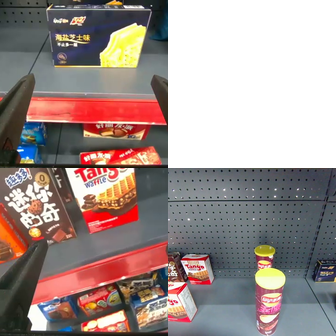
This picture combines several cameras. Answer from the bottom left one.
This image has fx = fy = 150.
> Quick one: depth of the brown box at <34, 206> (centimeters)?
The camera is 24.2 centimeters from the brown box at <34, 206>.
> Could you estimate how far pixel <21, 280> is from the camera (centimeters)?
I'd estimate 8.6 centimeters.
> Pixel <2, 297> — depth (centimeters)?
The depth is 7.5 centimeters.
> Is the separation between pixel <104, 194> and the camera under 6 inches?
no
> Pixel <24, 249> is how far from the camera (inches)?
Depth: 12.0 inches.
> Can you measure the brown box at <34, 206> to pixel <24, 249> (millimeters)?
About 98 millimeters.
